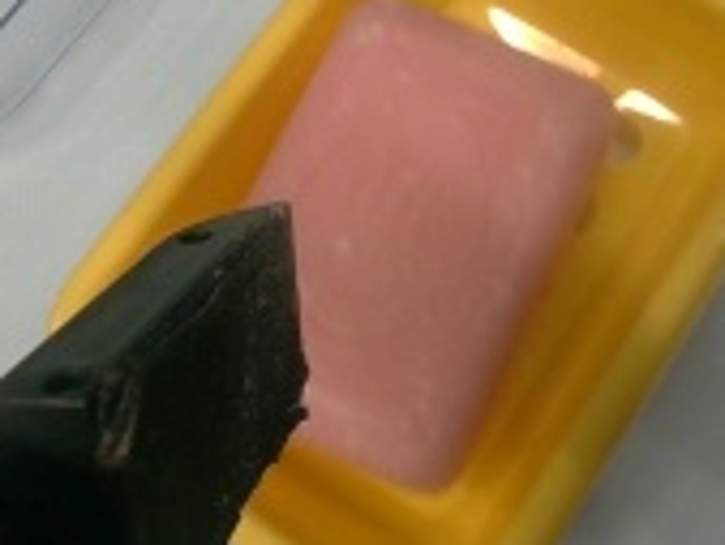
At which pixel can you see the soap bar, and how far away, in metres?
(422,229), 0.157 metres

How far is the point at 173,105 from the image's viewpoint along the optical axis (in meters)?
0.216

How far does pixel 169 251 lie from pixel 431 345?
71mm

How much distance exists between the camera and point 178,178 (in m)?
0.174

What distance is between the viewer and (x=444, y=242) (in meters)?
0.156

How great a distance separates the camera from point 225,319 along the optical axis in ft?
0.275

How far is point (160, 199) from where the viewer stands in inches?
6.85

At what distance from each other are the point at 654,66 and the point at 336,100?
6.6 cm

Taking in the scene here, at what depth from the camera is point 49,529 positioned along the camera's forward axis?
2.81 inches

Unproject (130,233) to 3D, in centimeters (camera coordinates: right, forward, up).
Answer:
(-3.9, 17.4, 0.7)

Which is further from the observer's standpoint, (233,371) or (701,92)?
(701,92)

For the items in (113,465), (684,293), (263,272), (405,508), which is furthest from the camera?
(405,508)

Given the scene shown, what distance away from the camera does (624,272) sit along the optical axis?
0.578 feet

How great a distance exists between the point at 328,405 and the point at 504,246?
38mm

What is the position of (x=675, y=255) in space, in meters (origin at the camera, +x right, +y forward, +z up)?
(0.054, 0.156, 0.003)

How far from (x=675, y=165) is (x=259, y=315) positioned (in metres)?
0.116

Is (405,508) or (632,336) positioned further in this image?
(405,508)

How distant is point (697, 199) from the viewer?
167 mm
